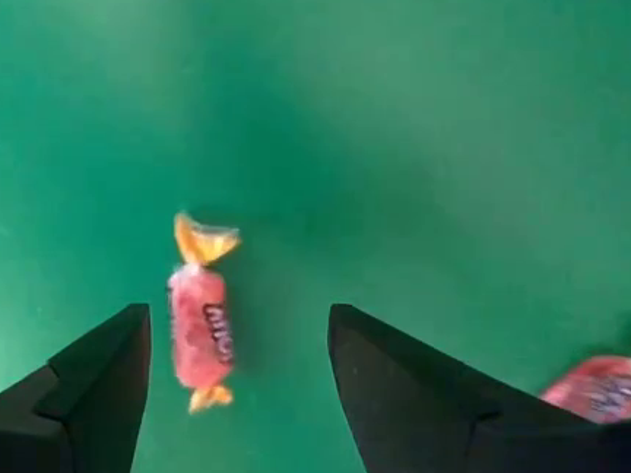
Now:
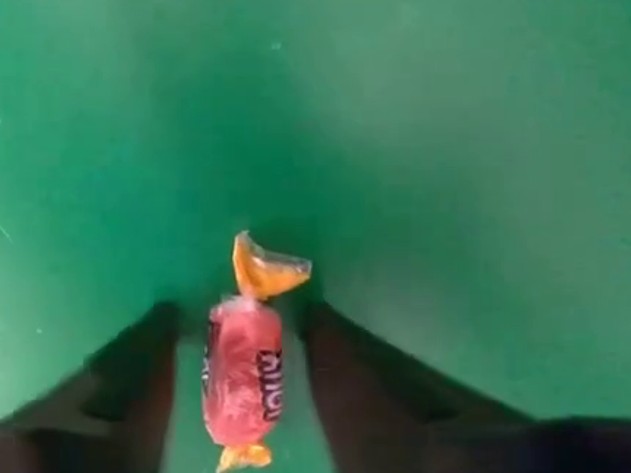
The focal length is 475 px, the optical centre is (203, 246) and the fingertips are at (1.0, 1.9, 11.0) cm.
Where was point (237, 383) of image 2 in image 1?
[192, 334]
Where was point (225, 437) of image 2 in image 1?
[190, 380]
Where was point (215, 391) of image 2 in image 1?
[177, 344]
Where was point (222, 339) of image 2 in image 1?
[176, 300]
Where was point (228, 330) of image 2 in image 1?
[179, 292]
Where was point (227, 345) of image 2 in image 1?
[179, 304]
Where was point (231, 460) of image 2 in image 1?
[199, 401]
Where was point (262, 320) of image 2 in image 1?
[205, 281]
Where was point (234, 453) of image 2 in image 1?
[202, 395]
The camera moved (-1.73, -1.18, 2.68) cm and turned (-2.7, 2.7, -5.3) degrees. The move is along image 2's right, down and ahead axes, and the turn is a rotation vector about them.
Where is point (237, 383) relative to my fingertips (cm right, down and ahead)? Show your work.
In image 1: (192, 334)
Lens distortion: small
With the camera's turn undone = (192, 334) rotated by (2.7, -2.7, 5.3) degrees = (163, 309)
Disparity in x = 163 - 237 = -74 px
Pixels from centre = 163 - 203 = -40 px
Depth = (focal length · move right - pixels from centre · move ahead) / disparity = (475 · (-1.73) - (-40) · 2.68) / (-74) = (-821.75 - (-107.2)) / (-74) = -714.55 / (-74) = 9.7 cm
Right of the camera = (x - centre x) · depth / focal length = (237 - 203) · 9.7 / 475 = 0.7 cm
Down from the camera = (y - centre y) · depth / focal length = (383 - 246) · 9.7 / 475 = 2.8 cm
Offset = (right, down, depth) - fingertips = (0.7, 2.8, 9.7) - (1.0, 1.9, 11.0) = (-0.3, 0.9, -1.3) cm
Between the fingers? yes
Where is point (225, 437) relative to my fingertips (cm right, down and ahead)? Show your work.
In image 1: (190, 380)
Lens distortion: small
With the camera's turn undone = (190, 380) rotated by (2.7, -2.7, 5.3) degrees = (157, 354)
Disparity in y = 354 - 437 = -83 px
Pixels from centre = 354 - 246 = 108 px
Depth = (focal length · move down - pixels from centre · move ahead) / disparity = (475 · (-1.18) - 108 · 2.68) / (-83) = (-560.5 - 289.44) / (-83) = -849.94 / (-83) = 10.2 cm
Right of the camera = (x - centre x) · depth / focal length = (225 - 203) · 10.2 / 475 = 0.5 cm
Down from the camera = (y - centre y) · depth / focal length = (437 - 246) · 10.2 / 475 = 4.1 cm
Offset = (right, down, depth) - fingertips = (0.5, 4.1, 10.2) - (1.0, 1.9, 11.0) = (-0.5, 2.2, -0.8) cm
Between the fingers? no
